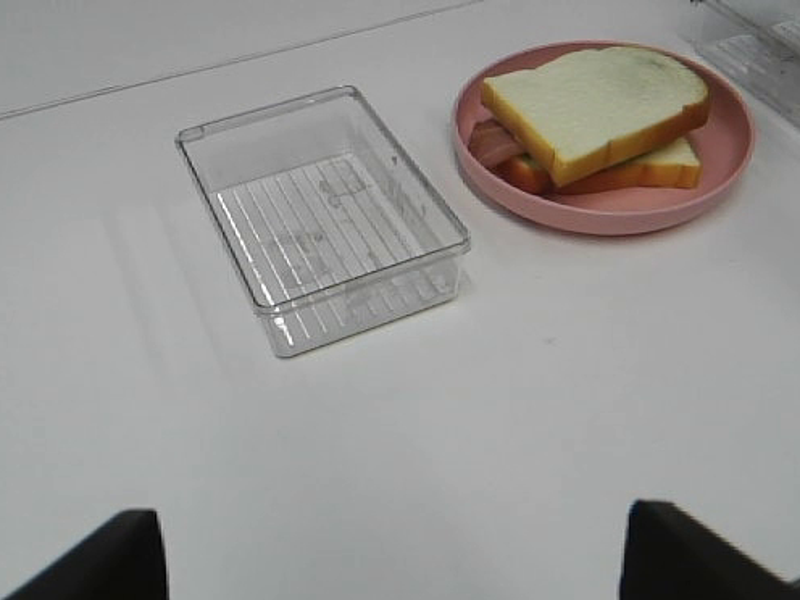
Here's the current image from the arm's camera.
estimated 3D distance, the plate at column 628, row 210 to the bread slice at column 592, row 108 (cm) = 7.2
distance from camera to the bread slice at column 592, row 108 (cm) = 54.0
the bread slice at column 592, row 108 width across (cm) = 13.3
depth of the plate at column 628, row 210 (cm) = 54.1
